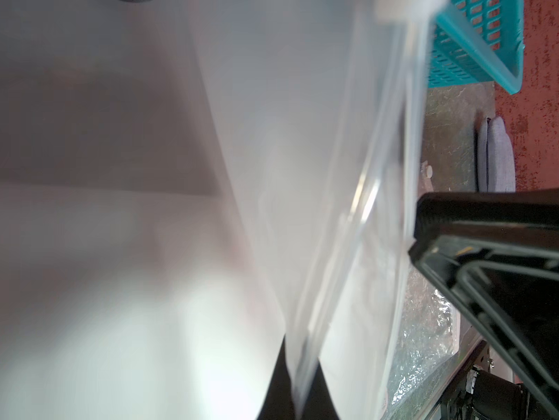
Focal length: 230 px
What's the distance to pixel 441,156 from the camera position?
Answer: ~34.2 centimetres
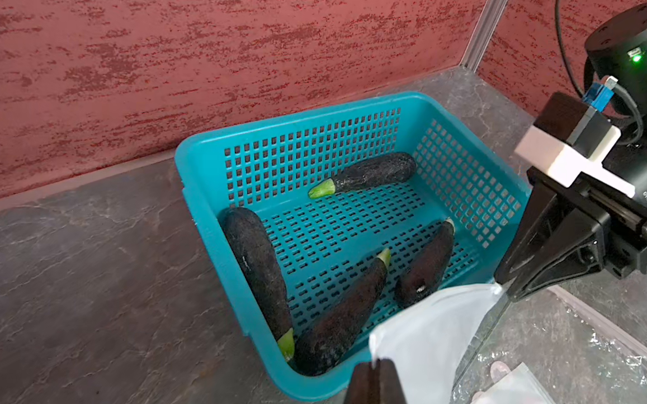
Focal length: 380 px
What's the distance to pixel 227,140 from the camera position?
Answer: ~40.6 centimetres
